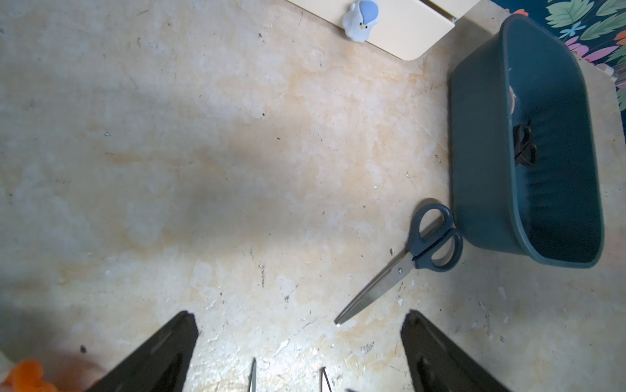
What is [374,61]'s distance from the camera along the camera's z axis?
0.24 m

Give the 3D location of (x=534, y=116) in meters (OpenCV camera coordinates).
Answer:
(0.310, -0.102, 0.294)

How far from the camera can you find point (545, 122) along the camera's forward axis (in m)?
0.28

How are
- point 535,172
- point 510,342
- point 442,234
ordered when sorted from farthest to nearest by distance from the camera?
1. point 535,172
2. point 510,342
3. point 442,234

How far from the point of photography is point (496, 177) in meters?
0.21

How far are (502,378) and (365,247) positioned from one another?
229 mm

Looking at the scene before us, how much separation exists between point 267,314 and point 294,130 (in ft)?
0.47

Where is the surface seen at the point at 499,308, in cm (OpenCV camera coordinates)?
(23.6, 12.5, 26.3)

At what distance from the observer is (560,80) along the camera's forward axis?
273 mm

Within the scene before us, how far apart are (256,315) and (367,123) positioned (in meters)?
0.20

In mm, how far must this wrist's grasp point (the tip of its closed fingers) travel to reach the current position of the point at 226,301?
89

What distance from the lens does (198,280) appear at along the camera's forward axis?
0.16 meters

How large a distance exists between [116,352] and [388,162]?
0.847ft

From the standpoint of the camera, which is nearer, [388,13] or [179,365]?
[179,365]

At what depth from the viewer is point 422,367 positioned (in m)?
0.08

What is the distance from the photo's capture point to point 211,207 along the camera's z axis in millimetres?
165

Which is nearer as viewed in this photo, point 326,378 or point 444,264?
point 326,378

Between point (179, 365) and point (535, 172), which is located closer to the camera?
point (179, 365)

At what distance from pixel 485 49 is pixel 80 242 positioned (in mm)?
385

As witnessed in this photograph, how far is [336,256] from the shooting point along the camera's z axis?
0.643 ft

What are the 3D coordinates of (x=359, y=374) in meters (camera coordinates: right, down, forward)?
(0.049, 0.144, 0.190)

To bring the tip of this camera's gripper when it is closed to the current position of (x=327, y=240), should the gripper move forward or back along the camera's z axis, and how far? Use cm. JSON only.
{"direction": "forward", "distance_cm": 10.0}

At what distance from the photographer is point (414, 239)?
21.9 cm

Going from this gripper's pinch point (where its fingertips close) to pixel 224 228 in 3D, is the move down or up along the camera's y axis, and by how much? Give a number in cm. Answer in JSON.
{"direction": "up", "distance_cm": 2.9}

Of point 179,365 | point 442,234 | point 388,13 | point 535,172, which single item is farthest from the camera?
point 535,172

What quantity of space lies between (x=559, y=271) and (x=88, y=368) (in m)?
0.53

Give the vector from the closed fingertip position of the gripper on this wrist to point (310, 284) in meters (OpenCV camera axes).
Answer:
(0.006, 0.018, 0.089)
